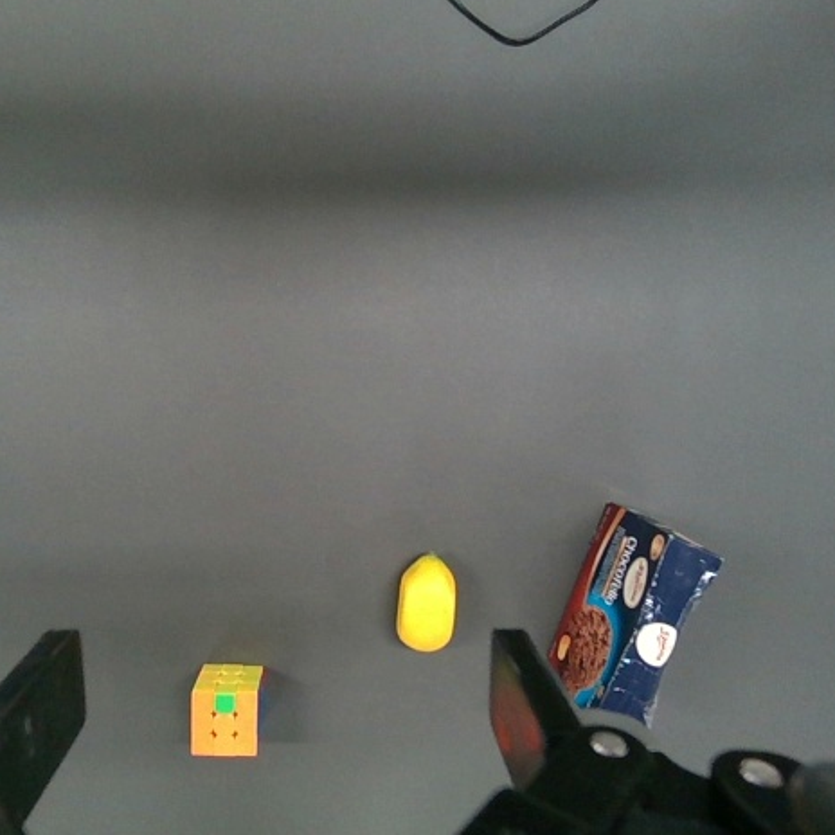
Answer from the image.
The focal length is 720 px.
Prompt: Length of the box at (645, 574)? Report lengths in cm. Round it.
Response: around 16 cm

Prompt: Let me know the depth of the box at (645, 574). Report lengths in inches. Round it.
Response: around 21 in

